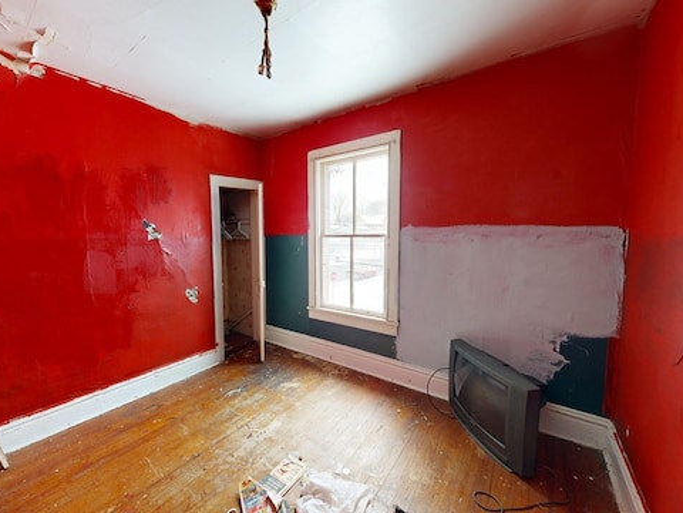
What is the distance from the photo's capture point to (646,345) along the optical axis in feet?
5.40

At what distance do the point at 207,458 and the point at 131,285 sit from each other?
148 centimetres

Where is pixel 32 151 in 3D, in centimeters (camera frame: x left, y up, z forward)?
(210, 70, 164)

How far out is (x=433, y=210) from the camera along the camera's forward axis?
2532mm

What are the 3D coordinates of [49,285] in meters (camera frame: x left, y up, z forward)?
(2.08, -0.21, 1.73)

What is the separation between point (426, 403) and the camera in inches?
97.3

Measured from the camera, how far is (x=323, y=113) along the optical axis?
2.87m

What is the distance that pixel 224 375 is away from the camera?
2715 millimetres

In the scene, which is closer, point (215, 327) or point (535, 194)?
point (535, 194)

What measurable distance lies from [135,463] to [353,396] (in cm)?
163

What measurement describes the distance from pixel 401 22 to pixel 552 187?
1408 millimetres

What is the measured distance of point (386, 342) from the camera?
2.82m

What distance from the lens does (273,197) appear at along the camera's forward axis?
3406 mm

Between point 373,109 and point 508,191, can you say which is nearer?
point 508,191

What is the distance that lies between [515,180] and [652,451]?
157cm

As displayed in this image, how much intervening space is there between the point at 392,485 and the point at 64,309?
96.5 inches

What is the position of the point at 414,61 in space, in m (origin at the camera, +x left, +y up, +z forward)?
(-0.47, 1.35, 2.13)

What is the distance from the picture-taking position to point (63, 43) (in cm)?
150

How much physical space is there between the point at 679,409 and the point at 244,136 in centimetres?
367

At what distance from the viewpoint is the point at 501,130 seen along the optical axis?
2265 millimetres

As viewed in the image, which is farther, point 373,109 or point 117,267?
point 373,109
